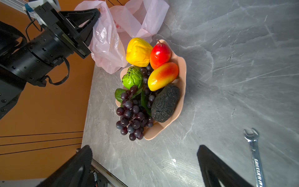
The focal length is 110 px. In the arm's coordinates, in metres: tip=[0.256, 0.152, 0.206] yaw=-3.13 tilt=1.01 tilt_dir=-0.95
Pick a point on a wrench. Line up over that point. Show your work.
Wrench: at (255, 155)
Going straight down, the gripper lands at: (203, 134)
Error right in the image ≈ 0.076 m
Error up in the image ≈ -0.027 m
Image right, in the arm's axes = (cos(yaw), sin(yaw)) = (cos(-3.13), sin(-3.13)) = (-1.000, -0.012)
Image up, in the arm's axes = (-sin(yaw), cos(yaw)) = (0.012, -1.000)
Move = error right × image right + error up × image up = 0.076 × (-1.000, -0.012) + (-0.027) × (0.012, -1.000) = (-0.076, 0.026) m
Goal = tip + move = (0.256, 0.152) + (-0.076, 0.026) = (0.180, 0.178) m
Length of the move = √((-0.076)² + 0.026²) = 0.080 m
Lined up before the move (within 0.02 m)? 0.080 ≥ 0.02, so no
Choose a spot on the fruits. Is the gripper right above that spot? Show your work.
Fruits: at (161, 75)
Going straight down, the gripper lands at: (203, 134)
Error right in the image ≈ -0.044 m
Error up in the image ≈ 0.117 m
Image right, in the arm's axes = (cos(yaw), sin(yaw)) = (cos(-3.13), sin(-3.13)) = (-1.000, -0.012)
Image up, in the arm's axes = (-sin(yaw), cos(yaw)) = (0.012, -1.000)
Move = error right × image right + error up × image up = -0.044 × (-1.000, -0.012) + 0.117 × (0.012, -1.000) = (0.045, -0.116) m
Goal = tip + move = (0.256, 0.152) + (0.045, -0.116) = (0.301, 0.036) m
Length of the move = √(0.045² + (-0.116)²) = 0.124 m
Lined up (within 0.02 m)? 0.124 ≥ 0.02, so no
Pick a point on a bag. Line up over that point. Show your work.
Bag: at (106, 48)
Going straight down, the gripper lands at: (203, 134)
Error right in the image ≈ -0.154 m
Error up in the image ≈ 0.197 m
Image right, in the arm's axes = (cos(yaw), sin(yaw)) = (cos(-3.13), sin(-3.13)) = (-1.000, -0.012)
Image up, in the arm's axes = (-sin(yaw), cos(yaw)) = (0.012, -1.000)
Move = error right × image right + error up × image up = -0.154 × (-1.000, -0.012) + 0.197 × (0.012, -1.000) = (0.156, -0.195) m
Goal = tip + move = (0.256, 0.152) + (0.156, -0.195) = (0.412, -0.043) m
Length of the move = √(0.156² + (-0.195)²) = 0.250 m
Lined up before the move (within 0.02 m)? 0.250 ≥ 0.02, so no
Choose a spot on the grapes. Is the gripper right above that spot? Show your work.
Grapes: at (132, 118)
Going straight down, the gripper lands at: (203, 134)
Error right in the image ≈ -0.118 m
Error up in the image ≈ 0.036 m
Image right, in the arm's axes = (cos(yaw), sin(yaw)) = (cos(-3.13), sin(-3.13)) = (-1.000, -0.012)
Image up, in the arm's axes = (-sin(yaw), cos(yaw)) = (0.012, -1.000)
Move = error right × image right + error up × image up = -0.118 × (-1.000, -0.012) + 0.036 × (0.012, -1.000) = (0.118, -0.035) m
Goal = tip + move = (0.256, 0.152) + (0.118, -0.035) = (0.374, 0.117) m
Length of the move = √(0.118² + (-0.035)²) = 0.123 m
Lined up (within 0.02 m)? 0.123 ≥ 0.02, so no
